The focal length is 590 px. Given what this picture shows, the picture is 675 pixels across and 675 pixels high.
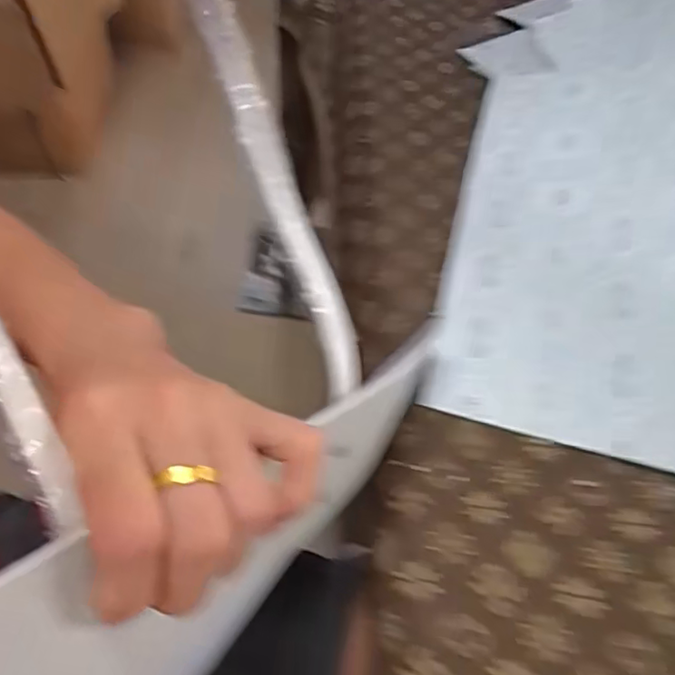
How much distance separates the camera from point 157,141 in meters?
1.949

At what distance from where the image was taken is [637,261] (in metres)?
0.500

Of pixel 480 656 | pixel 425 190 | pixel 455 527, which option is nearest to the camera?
pixel 480 656

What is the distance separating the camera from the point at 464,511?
1.224 feet

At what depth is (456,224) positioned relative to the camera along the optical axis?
1.733 feet

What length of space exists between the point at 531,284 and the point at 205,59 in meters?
1.561

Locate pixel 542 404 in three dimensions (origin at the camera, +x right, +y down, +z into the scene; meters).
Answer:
(0.141, 0.046, 0.424)

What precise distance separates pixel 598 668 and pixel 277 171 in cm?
31.2

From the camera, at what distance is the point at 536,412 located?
1.378 ft

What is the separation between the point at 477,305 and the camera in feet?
1.541

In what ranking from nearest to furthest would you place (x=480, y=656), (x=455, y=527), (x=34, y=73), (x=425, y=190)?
(x=480, y=656) → (x=455, y=527) → (x=425, y=190) → (x=34, y=73)

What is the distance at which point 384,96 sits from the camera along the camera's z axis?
0.638m

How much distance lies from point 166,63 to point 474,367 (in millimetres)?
1694

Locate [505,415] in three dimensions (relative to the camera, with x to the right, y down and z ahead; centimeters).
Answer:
(11.4, 5.3, 41.5)

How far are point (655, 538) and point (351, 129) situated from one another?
1.487 feet

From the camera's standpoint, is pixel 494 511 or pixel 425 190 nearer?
pixel 494 511

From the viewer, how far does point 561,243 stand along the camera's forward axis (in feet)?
1.694

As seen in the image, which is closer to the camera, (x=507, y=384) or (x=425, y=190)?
(x=507, y=384)

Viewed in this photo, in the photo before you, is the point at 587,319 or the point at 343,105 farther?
the point at 343,105

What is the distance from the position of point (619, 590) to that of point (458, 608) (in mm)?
97

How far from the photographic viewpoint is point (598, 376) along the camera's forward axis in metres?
0.438

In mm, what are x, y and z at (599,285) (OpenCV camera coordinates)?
(208, -42, 491)

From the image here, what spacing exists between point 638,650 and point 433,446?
0.154 metres
